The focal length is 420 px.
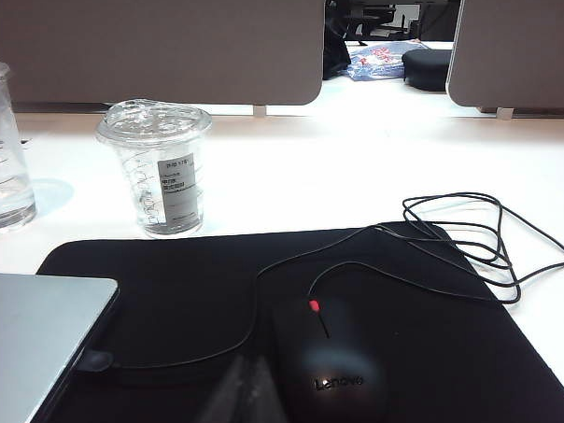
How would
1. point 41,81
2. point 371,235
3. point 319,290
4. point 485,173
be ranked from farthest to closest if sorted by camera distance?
point 41,81, point 485,173, point 371,235, point 319,290

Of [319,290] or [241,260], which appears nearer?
[319,290]

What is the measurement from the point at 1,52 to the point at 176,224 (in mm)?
515

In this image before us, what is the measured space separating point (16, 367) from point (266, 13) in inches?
21.66

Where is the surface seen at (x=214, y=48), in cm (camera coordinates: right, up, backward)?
(-10.4, 25.1, -65.6)

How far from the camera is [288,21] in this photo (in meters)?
0.630

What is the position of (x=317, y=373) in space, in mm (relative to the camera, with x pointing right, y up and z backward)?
(20, -89, -235)

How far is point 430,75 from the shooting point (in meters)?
0.836

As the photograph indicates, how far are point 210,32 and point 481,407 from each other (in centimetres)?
59.6

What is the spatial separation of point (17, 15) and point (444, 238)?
0.682 meters

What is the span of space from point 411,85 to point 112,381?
0.827 meters

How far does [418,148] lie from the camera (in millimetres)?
600

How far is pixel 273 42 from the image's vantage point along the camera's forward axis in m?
0.646

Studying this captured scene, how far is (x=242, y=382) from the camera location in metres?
0.259

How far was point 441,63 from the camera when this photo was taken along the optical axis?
82.3 centimetres

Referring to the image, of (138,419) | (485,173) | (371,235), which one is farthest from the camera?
(485,173)

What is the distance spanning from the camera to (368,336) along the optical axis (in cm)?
29.3

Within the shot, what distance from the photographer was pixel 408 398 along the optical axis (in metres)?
0.252

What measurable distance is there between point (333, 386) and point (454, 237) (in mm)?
234

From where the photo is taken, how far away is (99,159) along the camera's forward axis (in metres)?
0.569

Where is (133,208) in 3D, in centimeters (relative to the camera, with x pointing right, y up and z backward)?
(-15.8, 0.3, -45.5)

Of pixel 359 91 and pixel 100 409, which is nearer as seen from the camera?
pixel 100 409

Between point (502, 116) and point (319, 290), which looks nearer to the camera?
point (319, 290)
